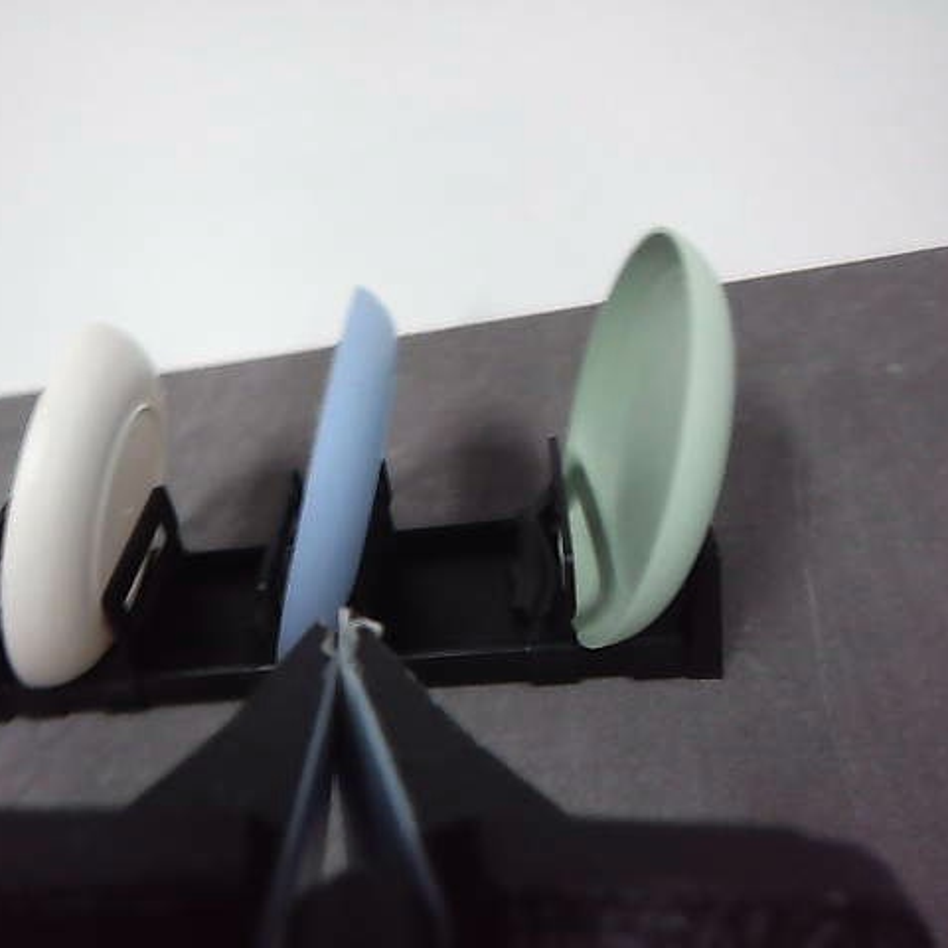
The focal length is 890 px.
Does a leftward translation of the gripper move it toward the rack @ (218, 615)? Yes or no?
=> yes
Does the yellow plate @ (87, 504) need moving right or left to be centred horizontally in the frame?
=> right
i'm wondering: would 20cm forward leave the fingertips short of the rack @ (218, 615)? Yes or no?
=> yes
